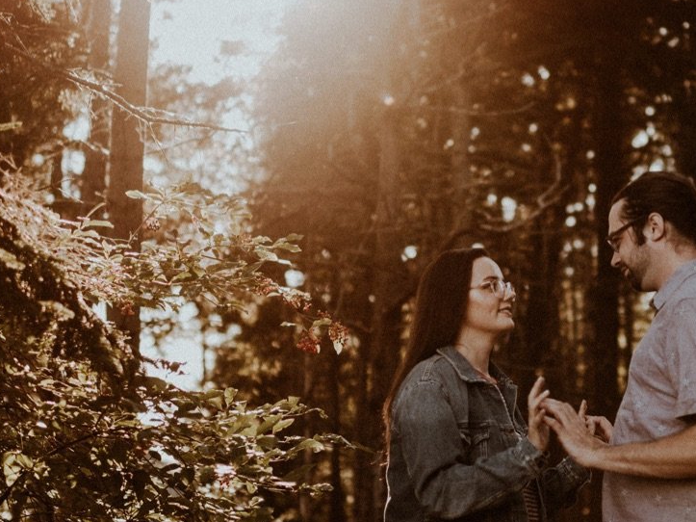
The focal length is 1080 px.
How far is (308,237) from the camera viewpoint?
14941mm

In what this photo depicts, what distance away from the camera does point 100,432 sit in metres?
4.96

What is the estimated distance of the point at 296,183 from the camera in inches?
613

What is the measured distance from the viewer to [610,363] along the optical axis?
1813 centimetres

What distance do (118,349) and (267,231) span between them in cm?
952

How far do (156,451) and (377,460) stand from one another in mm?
1505

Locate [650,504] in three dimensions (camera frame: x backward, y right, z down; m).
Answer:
(-2.99, 0.85, 0.69)

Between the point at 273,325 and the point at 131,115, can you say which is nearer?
the point at 131,115

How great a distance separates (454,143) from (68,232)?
12.3m

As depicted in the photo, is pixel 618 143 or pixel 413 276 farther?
pixel 618 143

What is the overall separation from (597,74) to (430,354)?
55.4ft

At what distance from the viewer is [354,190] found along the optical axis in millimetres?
15022

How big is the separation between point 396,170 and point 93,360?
9.84 metres

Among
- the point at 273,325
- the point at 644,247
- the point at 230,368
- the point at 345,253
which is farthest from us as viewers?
the point at 230,368

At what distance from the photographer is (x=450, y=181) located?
54.3 feet

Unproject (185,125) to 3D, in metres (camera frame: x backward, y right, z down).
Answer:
(-7.24, -1.04, -0.88)

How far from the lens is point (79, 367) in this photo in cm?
533

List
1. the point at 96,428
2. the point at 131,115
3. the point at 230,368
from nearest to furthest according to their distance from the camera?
the point at 96,428
the point at 131,115
the point at 230,368

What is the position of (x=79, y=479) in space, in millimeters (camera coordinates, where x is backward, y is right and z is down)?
(-4986, -1158, 950)

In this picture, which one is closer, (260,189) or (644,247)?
(644,247)

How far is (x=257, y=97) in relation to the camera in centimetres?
1702

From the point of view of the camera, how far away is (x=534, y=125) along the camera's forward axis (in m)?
21.8

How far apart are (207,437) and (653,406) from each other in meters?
2.73
